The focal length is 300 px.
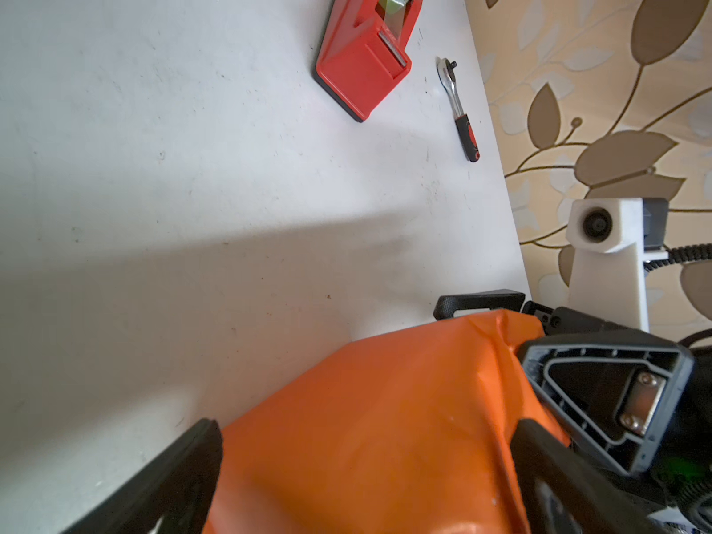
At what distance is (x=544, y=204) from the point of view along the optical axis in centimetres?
60.0

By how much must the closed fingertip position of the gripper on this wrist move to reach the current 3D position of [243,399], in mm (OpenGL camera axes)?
(-69, -22, -83)

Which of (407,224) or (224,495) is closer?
(224,495)

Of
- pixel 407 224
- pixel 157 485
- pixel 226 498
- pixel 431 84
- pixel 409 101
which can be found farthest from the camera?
pixel 431 84

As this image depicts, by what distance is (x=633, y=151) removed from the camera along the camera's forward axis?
494mm

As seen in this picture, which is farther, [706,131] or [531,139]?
[531,139]

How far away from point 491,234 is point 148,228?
470 millimetres

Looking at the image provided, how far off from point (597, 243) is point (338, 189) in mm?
193

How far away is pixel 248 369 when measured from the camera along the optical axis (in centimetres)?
18.1

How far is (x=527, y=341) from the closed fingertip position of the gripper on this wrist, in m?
0.10

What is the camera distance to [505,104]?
61.4 cm

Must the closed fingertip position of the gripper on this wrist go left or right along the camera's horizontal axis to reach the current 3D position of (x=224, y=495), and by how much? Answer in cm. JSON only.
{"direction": "left", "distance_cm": 5.6}

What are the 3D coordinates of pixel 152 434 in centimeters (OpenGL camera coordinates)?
(-9.8, -7.5, -14.7)

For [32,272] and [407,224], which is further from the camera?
[407,224]

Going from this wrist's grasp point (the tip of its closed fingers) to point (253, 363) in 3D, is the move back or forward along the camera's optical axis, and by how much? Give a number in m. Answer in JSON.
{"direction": "forward", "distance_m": 0.090}

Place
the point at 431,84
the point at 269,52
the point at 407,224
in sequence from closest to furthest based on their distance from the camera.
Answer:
the point at 269,52 < the point at 407,224 < the point at 431,84

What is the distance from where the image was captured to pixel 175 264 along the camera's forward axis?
16.3 centimetres

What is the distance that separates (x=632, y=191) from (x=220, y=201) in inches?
26.05

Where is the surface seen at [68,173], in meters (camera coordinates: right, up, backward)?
(-0.129, 0.039, -0.140)

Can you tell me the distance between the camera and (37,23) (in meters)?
0.14

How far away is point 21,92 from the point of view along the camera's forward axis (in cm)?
13.4

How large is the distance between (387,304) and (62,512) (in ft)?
0.72

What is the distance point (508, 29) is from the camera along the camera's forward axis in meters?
0.59

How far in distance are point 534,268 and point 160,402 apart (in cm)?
68.9

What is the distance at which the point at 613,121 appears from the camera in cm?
50.4

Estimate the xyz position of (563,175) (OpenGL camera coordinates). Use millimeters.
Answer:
(412, 170, -569)

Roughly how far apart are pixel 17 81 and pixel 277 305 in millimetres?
150
